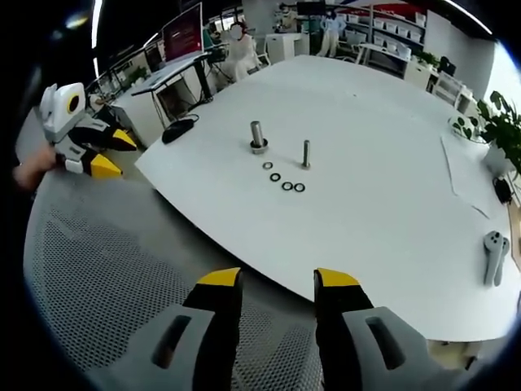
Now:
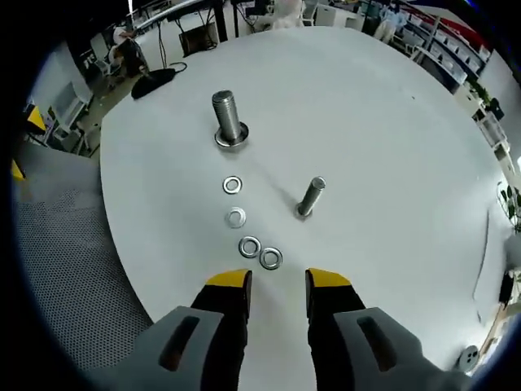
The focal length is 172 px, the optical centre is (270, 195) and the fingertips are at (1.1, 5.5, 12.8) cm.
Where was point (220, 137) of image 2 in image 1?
[253, 146]
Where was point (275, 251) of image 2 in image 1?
[300, 183]
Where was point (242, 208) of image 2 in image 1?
[277, 172]
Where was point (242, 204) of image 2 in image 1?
[276, 171]
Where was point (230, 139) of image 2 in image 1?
[259, 146]
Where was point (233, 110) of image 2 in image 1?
[259, 130]
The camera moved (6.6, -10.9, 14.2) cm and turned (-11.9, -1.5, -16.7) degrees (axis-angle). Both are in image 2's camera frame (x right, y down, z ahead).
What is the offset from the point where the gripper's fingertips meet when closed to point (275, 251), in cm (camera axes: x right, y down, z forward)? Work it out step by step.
Same point in image 1: (300, 183)
Lens distortion: small
With the camera's turn undone = (300, 183) rotated by (11.9, 1.5, 16.7) degrees = (313, 157)
Disparity in y = 157 - 251 = -94 px
Pixels from centre = 157 - 195 = -38 px
Depth = (focal length * move down - pixels from centre * move ahead) / disparity = (172 * (-10.9) - (-38) * 14.2) / (-94) = (-1874.8 - (-539.6)) / (-94) = -1335.2 / (-94) = 14.2 cm
Right of the camera = (x - centre x) * depth / focal length = (275 - 270) * 14.2 / 172 = 0.4 cm
Down from the camera = (y - centre y) * depth / focal length = (251 - 195) * 14.2 / 172 = 4.6 cm
Offset = (right, down, depth) - fingertips = (0.4, 4.6, 14.2) - (1.1, 5.5, 12.8) = (-0.7, -0.9, 1.4) cm
Would closing now pinch that exact spot? maybe
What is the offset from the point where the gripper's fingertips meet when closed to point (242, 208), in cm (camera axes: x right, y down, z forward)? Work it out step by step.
Same point in image 1: (277, 172)
Lens distortion: small
With the camera's turn undone = (277, 172) rotated by (11.9, 1.5, 16.7) degrees = (294, 138)
Disparity in y = 138 - 208 = -70 px
Pixels from centre = 138 - 195 = -57 px
Depth = (focal length * move down - pixels from centre * move ahead) / disparity = (172 * (-10.9) - (-57) * 14.2) / (-70) = (-1874.8 - (-809.4)) / (-70) = -1065.4 / (-70) = 15.2 cm
Right of the camera = (x - centre x) * depth / focal length = (242 - 270) * 15.2 / 172 = -2.5 cm
Down from the camera = (y - centre y) * depth / focal length = (208 - 195) * 15.2 / 172 = 1.1 cm
Offset = (right, down, depth) - fingertips = (-2.5, 1.1, 15.2) - (1.1, 5.5, 12.8) = (-3.6, -4.4, 2.4) cm
Would closing now pinch that exact spot? no
